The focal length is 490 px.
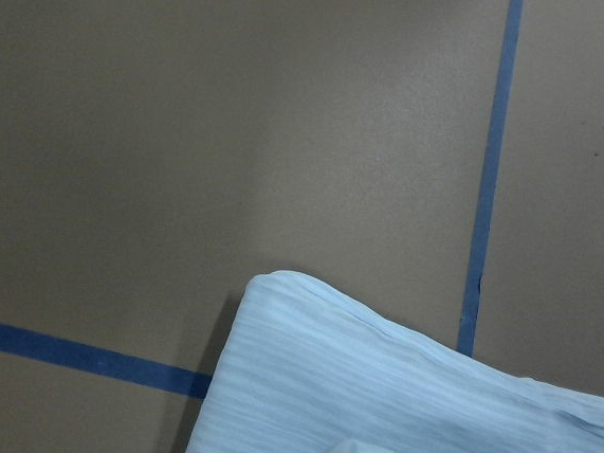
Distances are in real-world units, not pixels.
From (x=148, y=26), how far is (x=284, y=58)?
6.6 centimetres

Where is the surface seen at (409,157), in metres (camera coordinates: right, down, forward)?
(0.057, -0.037, 0.259)

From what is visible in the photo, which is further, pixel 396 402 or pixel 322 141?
pixel 322 141

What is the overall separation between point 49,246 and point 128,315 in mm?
43

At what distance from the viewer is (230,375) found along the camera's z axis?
0.668 ft

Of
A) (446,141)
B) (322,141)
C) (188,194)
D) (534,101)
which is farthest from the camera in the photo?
(534,101)

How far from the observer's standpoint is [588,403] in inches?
10.11

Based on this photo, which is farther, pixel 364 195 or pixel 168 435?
pixel 364 195

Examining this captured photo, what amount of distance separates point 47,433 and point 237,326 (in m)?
0.081

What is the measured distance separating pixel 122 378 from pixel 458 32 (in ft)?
0.831

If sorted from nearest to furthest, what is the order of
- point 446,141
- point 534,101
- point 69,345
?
point 69,345
point 446,141
point 534,101

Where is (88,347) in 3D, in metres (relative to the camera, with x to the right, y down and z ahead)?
(-0.085, 0.048, 0.198)

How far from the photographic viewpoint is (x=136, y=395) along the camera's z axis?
7.90 inches

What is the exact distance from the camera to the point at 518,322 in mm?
261

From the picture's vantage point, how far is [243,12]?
0.246 meters

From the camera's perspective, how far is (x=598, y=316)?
27.7 cm

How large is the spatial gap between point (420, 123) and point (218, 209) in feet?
0.394

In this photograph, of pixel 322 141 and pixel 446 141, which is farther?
pixel 446 141

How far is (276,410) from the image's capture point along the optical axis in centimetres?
20.6

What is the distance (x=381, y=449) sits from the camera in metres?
0.216

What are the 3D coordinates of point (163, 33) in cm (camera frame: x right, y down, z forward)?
(-6.5, -9.1, 23.1)

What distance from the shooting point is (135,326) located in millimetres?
205

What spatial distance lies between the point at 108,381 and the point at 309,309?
8.8 cm
